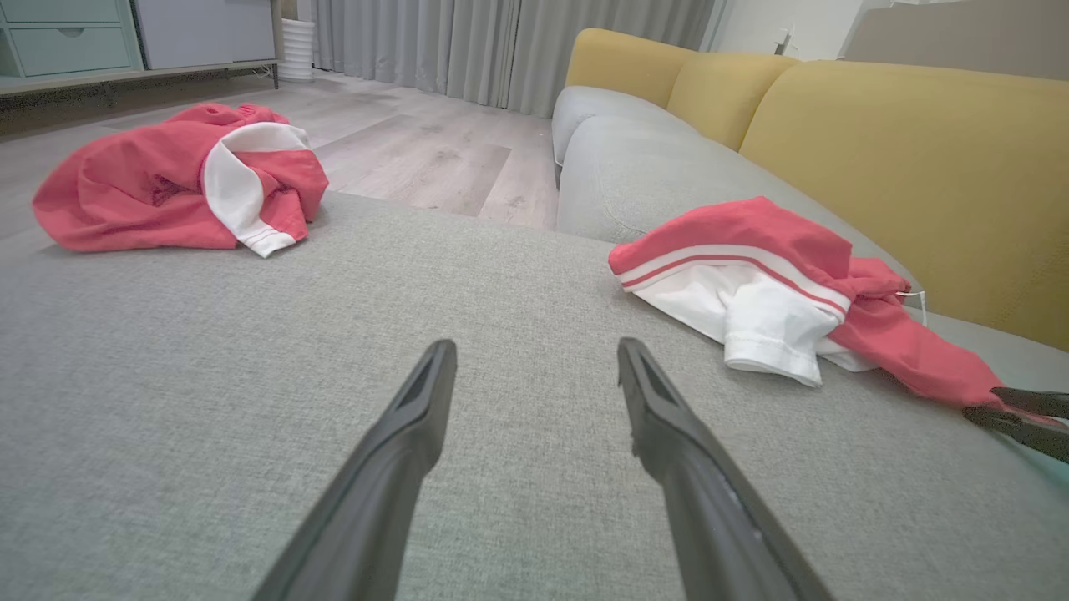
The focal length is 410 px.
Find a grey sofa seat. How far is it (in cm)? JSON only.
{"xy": [205, 366], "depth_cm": 18.0}
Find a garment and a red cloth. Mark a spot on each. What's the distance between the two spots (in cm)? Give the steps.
Garment: pixel (740, 268), depth ≈ 25.3 cm
Red cloth: pixel (747, 232), depth ≈ 24.5 cm
Difference in the image plane ≈ 2.1 cm
Depth difference = 25.3 - 24.5 = 0.8 cm
Straight-line distance = √(difference in the image plane² + depth difference²) = √(2.1² + 0.8²) = 2.2 cm
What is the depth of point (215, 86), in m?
2.133
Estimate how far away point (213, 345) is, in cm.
19.1
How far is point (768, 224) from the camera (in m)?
0.244
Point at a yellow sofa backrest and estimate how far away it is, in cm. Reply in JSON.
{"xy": [922, 147], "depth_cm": 73.5}
